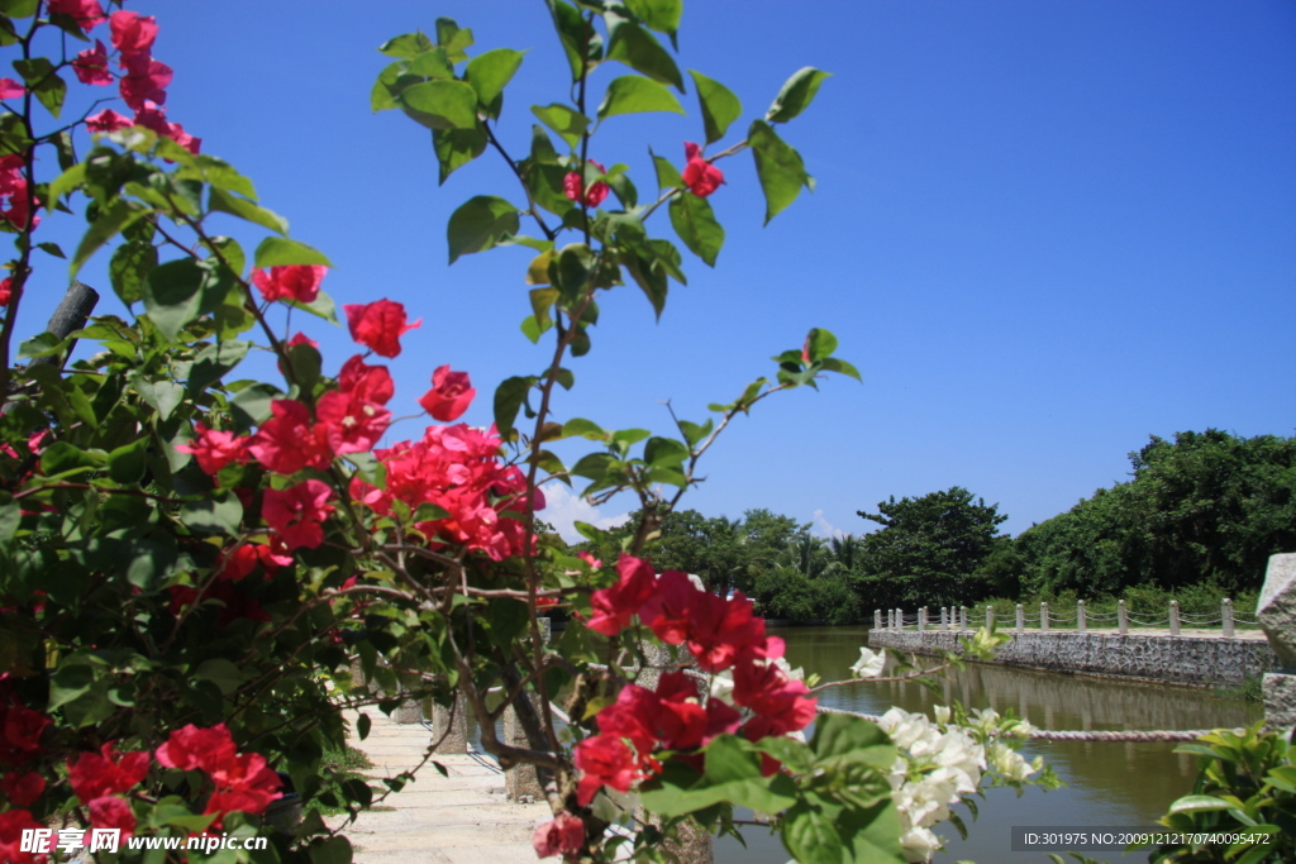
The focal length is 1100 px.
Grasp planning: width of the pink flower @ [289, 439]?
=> 48 mm
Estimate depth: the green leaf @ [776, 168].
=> 739 mm
